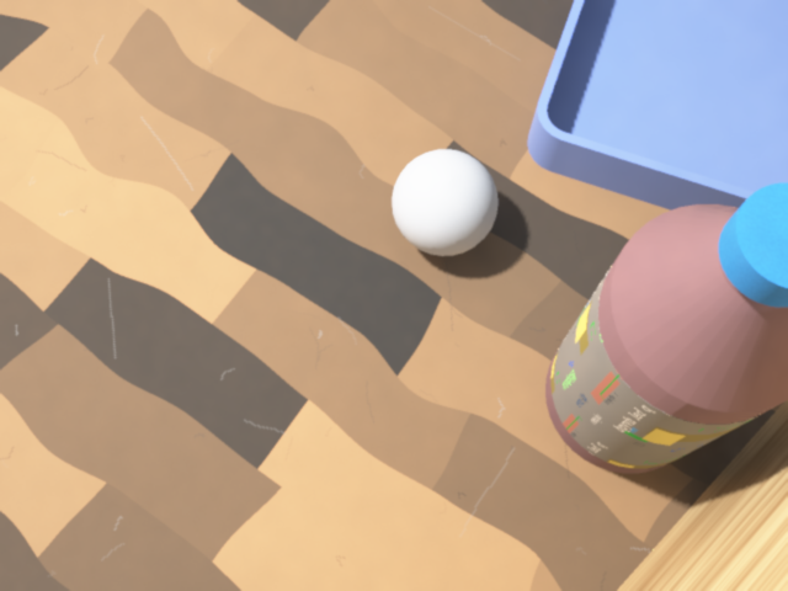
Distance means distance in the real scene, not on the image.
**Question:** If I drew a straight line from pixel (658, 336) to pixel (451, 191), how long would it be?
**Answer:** Approx. 13.5 centimeters

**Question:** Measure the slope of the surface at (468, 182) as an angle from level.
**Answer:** Approx. 22°

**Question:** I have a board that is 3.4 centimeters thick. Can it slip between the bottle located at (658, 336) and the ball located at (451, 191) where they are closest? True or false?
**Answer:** True

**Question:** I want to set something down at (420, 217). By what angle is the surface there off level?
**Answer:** Approx. 51°

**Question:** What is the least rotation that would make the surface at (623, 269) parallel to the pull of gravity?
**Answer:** Approx. 31°

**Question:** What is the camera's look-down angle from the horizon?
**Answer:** Approx. 70°

